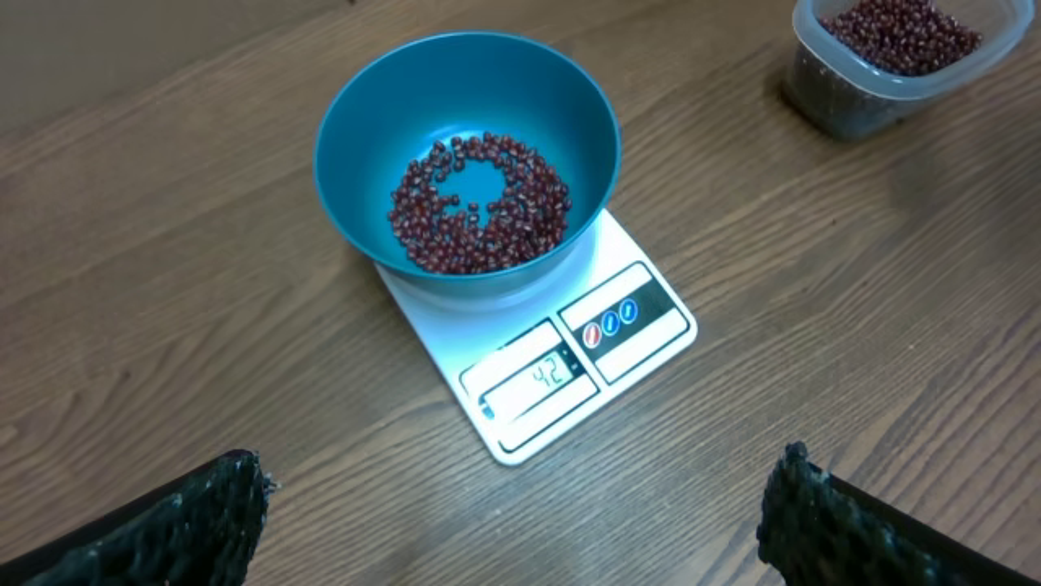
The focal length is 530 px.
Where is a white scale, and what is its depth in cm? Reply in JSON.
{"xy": [540, 350], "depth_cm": 32.7}
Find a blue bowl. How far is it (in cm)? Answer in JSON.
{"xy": [461, 83], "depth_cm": 34.6}
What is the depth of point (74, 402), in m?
0.34
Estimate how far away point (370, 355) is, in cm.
34.8
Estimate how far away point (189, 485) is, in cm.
7.7
